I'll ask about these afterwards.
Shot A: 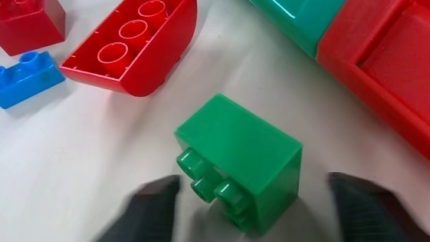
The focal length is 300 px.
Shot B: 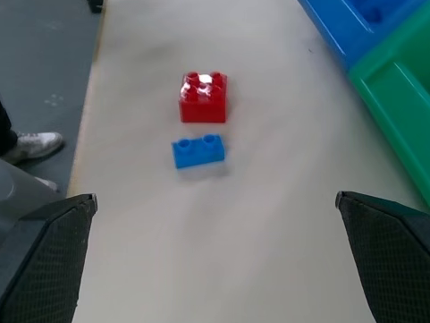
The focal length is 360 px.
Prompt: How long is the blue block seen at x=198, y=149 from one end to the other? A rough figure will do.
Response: 32 millimeters

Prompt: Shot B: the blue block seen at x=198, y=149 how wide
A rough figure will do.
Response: 17 millimeters

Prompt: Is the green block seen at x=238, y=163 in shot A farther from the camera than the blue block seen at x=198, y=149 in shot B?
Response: no

